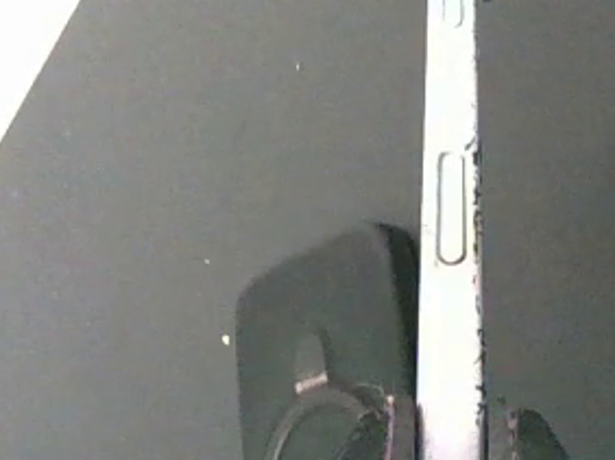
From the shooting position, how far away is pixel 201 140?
0.383 meters

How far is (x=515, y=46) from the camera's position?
0.252 meters

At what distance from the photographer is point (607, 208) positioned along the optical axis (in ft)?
0.702

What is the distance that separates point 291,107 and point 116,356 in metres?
0.138

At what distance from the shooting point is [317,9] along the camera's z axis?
13.33 inches

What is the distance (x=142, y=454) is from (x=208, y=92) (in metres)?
0.153

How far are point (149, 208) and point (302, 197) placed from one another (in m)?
0.110

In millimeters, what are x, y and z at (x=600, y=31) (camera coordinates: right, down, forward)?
(82, -55, 228)

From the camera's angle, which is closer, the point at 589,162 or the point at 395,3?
the point at 589,162

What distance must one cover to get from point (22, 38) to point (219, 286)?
0.272 meters

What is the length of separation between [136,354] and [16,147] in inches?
8.71

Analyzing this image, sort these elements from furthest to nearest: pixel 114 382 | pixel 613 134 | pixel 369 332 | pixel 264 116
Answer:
pixel 114 382 > pixel 264 116 > pixel 369 332 > pixel 613 134

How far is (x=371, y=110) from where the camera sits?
29.8 centimetres

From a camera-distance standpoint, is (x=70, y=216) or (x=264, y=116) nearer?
(x=264, y=116)

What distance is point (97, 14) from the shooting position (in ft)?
1.664

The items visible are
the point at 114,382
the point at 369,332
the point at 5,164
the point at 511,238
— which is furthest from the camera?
the point at 5,164

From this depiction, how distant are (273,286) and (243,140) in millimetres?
82

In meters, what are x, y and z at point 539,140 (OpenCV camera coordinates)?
(0.066, -0.025, 0.236)

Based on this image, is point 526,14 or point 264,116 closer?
point 526,14

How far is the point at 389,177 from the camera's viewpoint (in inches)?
11.18

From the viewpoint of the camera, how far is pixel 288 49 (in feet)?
1.139

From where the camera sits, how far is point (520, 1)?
25.5 cm

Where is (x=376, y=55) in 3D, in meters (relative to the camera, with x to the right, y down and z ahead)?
(0.025, -0.062, 0.304)
